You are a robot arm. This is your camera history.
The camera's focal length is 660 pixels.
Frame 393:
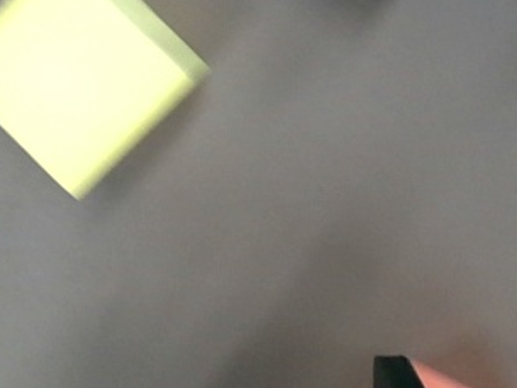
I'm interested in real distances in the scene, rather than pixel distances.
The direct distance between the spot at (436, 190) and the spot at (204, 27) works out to 122 mm.
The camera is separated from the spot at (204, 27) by 272 mm.
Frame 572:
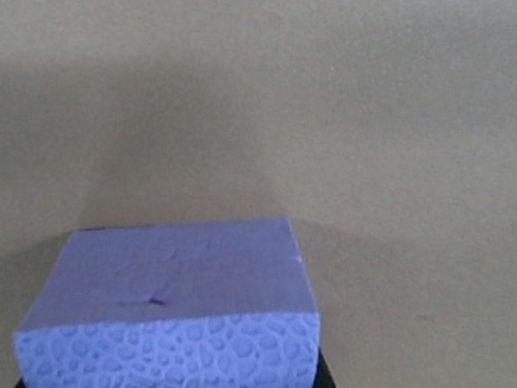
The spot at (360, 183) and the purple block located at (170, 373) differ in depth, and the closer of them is the purple block located at (170, 373).
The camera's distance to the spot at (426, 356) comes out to 195 mm.
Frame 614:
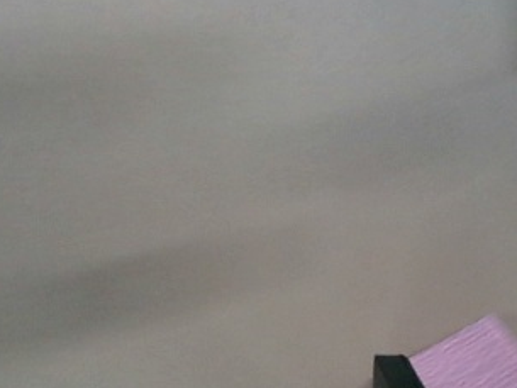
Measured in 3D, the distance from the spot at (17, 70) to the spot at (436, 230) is 194 mm.
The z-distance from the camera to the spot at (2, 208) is 274 mm.
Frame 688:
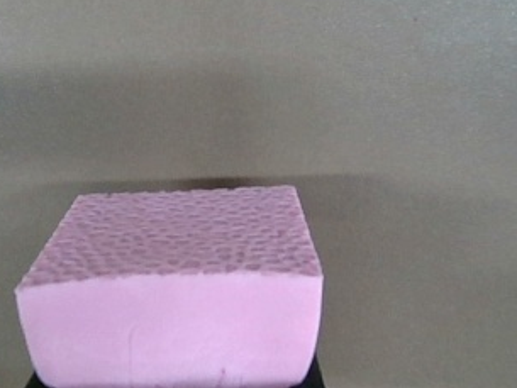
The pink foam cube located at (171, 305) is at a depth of 128 mm.
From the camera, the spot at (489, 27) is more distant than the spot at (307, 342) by 73 mm.
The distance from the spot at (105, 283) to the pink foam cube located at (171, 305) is 13 mm.
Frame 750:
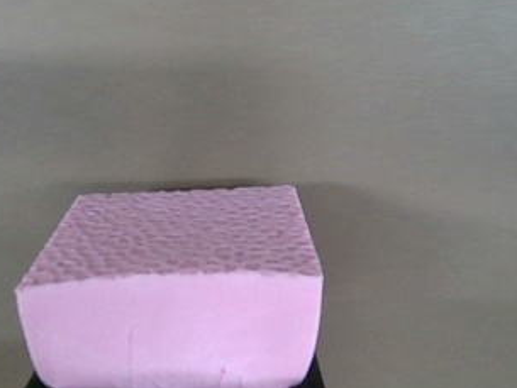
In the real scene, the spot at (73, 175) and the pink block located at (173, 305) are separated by 95 mm, point to point.
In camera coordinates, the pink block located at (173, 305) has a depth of 127 mm.
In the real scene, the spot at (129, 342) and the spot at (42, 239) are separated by 95 mm, point to point.
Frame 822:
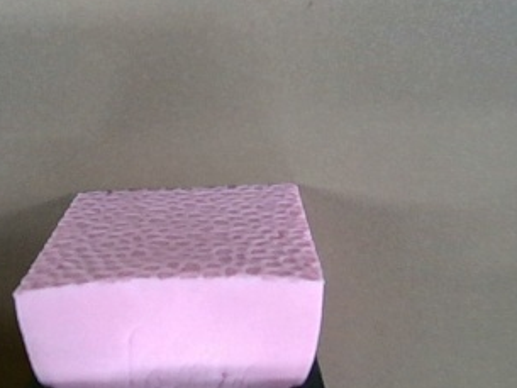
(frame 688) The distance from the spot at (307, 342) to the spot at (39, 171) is 127 mm.
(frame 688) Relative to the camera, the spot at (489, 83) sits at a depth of 210 mm.
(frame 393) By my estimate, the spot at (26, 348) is 316 mm from the camera.
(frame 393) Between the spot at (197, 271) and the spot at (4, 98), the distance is 127 mm.
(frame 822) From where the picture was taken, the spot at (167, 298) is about 121 mm away.
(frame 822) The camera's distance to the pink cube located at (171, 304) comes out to 122 mm.
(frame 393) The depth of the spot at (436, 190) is 289 mm.
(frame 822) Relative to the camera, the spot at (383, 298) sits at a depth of 193 mm.
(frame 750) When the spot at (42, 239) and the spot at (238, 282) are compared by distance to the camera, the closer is the spot at (238, 282).
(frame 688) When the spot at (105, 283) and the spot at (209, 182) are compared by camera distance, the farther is the spot at (209, 182).
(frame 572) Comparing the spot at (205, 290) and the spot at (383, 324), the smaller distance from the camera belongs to the spot at (205, 290).
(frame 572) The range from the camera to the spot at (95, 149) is 173 mm.
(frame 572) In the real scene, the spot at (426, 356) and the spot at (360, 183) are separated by 56 mm, point to point.
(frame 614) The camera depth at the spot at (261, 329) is 308 mm.
